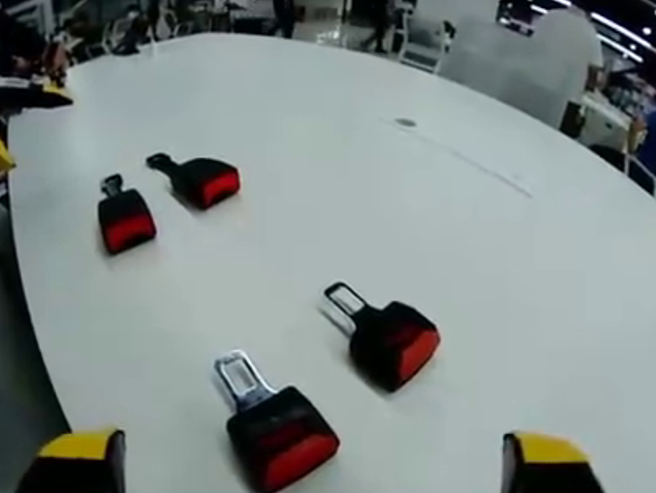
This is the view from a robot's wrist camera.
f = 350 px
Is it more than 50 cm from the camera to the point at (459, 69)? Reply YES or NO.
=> YES
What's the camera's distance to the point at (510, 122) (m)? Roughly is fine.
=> It's roughly 0.77 m from the lens.
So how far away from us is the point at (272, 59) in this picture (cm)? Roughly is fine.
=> Roughly 97 cm.
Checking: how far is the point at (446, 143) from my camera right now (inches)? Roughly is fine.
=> Roughly 22 in from the viewpoint.
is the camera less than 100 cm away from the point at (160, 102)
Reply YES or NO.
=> YES
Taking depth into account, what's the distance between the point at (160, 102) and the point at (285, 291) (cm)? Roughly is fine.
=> Somewhere around 57 cm.
